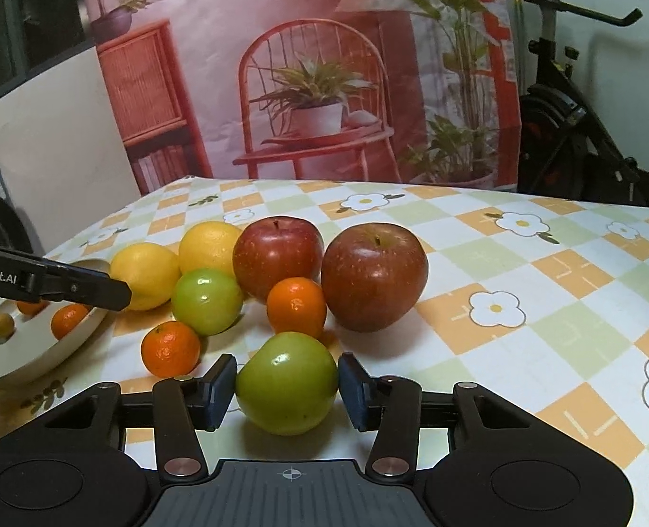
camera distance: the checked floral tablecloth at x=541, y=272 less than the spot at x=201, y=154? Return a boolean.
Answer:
True
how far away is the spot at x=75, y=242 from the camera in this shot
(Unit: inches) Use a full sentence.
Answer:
From where the picture was taken, the spot at x=75, y=242 is about 18.8in away.
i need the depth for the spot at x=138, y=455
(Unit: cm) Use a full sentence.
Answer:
The spot at x=138, y=455 has a depth from the camera of 14.7cm.
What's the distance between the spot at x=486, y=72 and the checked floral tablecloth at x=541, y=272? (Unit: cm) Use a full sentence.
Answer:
A straight line from the spot at x=486, y=72 to the checked floral tablecloth at x=541, y=272 would be 100.6cm long.
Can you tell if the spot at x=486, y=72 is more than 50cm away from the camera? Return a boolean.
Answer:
True
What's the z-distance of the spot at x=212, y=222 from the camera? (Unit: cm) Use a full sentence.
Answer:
The camera sees the spot at x=212, y=222 at a depth of 27.3cm.
